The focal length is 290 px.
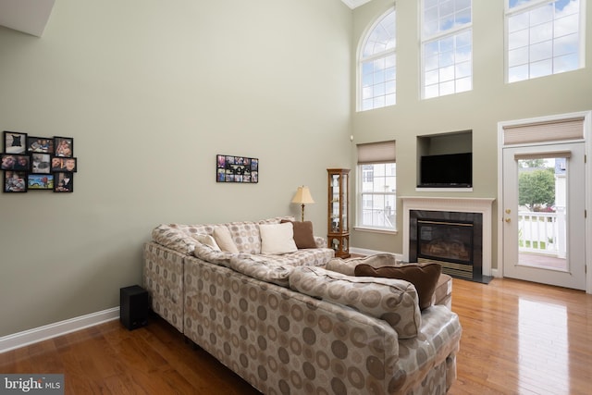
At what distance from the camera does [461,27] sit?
5078 millimetres

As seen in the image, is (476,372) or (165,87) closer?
(476,372)

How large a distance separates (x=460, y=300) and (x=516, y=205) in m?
1.90

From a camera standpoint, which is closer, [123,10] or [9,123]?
[9,123]

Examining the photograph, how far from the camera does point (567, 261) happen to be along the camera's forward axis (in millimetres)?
4129

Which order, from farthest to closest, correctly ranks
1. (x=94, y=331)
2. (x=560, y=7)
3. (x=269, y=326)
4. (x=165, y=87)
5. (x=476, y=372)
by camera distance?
(x=560, y=7) > (x=165, y=87) > (x=94, y=331) > (x=476, y=372) > (x=269, y=326)

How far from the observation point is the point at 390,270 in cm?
162

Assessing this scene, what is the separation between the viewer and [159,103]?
3445 millimetres

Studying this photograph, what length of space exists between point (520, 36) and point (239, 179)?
4880mm

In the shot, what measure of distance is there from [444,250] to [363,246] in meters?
1.60

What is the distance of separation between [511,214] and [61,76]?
5985 mm

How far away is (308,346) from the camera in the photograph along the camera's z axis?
4.98 feet

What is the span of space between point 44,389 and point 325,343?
2.05m

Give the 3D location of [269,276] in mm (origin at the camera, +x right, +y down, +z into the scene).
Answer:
(-163, 487, 1819)

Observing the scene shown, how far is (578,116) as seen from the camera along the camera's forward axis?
400 centimetres

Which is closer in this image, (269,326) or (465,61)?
(269,326)

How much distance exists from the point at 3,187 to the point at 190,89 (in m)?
2.12

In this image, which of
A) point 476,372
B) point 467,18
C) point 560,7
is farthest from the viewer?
point 467,18

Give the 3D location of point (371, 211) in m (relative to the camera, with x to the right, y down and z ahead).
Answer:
(1.60, 0.29, 6.21)

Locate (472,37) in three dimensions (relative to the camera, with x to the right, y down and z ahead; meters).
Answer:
(2.95, -2.68, 4.91)

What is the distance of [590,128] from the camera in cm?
391

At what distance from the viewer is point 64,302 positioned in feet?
9.25

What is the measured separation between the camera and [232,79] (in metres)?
4.22
